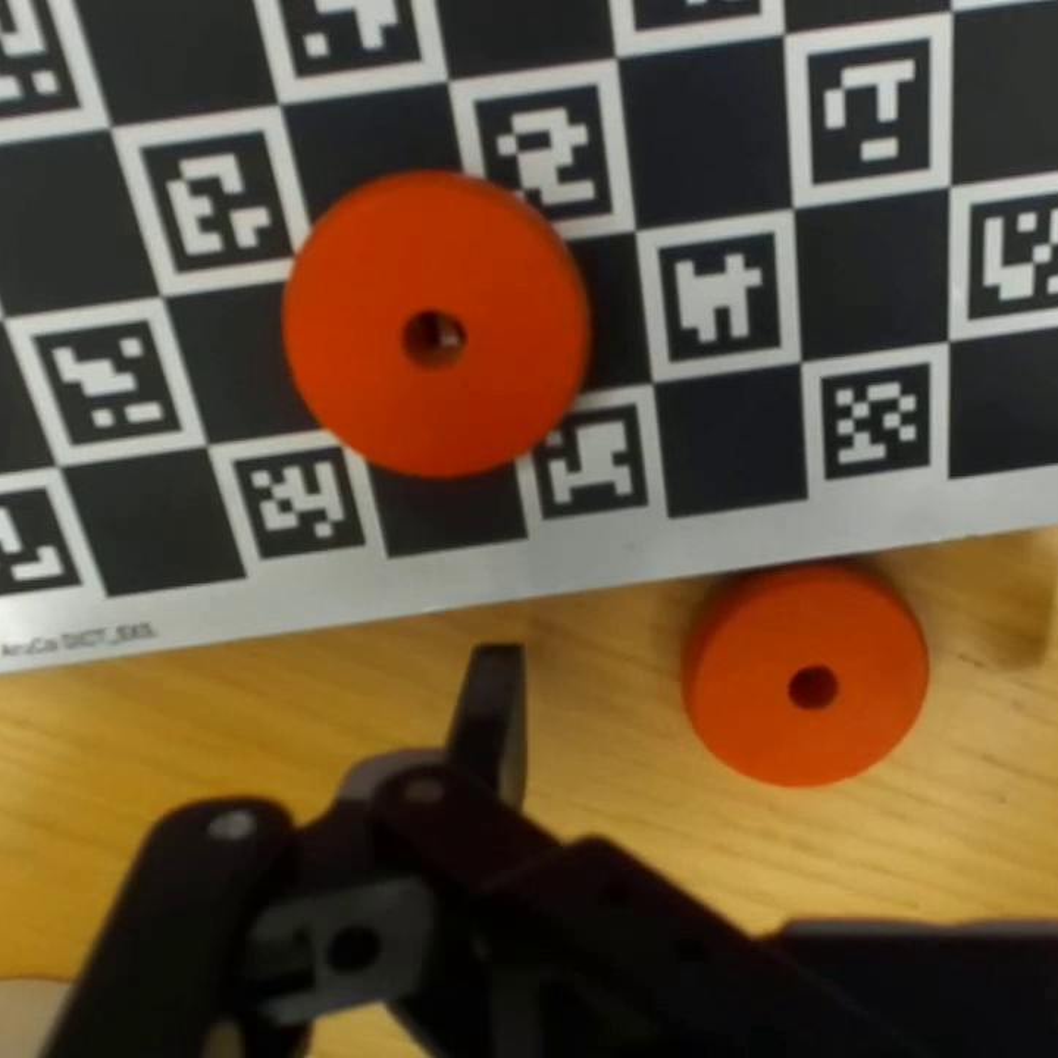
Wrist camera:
To fit around the orange circle at (429, 244), the fingers should spread 3.7 centimetres.
A grasp on the orange disc at (808, 656) requires a jaw opening of about 3.6 centimetres.
